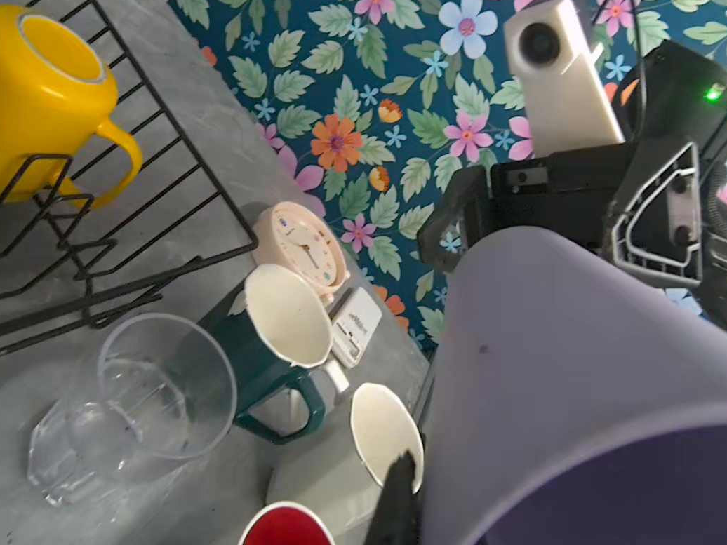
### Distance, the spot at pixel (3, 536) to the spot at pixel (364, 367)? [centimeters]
38 centimetres.

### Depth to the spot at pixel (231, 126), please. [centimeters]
68 centimetres.

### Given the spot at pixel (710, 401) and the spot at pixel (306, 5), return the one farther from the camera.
The spot at pixel (306, 5).

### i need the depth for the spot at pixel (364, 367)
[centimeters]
62 centimetres.

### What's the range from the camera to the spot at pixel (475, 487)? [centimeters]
7 centimetres.

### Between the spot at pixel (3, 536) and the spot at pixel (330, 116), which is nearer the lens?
The spot at pixel (3, 536).

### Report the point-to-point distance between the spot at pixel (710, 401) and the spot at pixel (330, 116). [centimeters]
76 centimetres.

